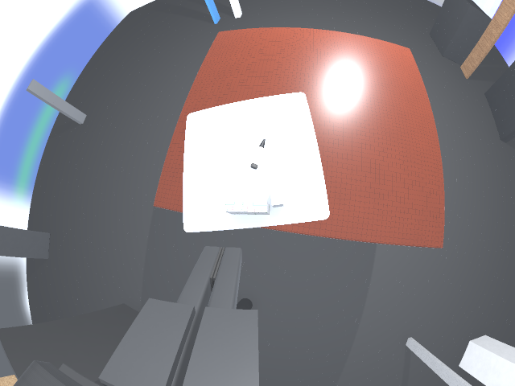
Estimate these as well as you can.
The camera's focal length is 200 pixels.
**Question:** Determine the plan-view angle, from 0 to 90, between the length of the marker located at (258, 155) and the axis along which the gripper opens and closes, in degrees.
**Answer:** 71

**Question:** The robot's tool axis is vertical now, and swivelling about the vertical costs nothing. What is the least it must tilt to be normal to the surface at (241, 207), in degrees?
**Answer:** 1

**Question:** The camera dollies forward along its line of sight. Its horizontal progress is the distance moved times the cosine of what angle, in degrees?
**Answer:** 74

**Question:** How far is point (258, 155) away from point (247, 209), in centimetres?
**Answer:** 13.9

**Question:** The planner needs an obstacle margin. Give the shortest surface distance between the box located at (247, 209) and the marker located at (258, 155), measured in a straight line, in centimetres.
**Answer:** 8.6

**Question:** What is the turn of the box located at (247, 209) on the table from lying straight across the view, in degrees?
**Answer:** 2

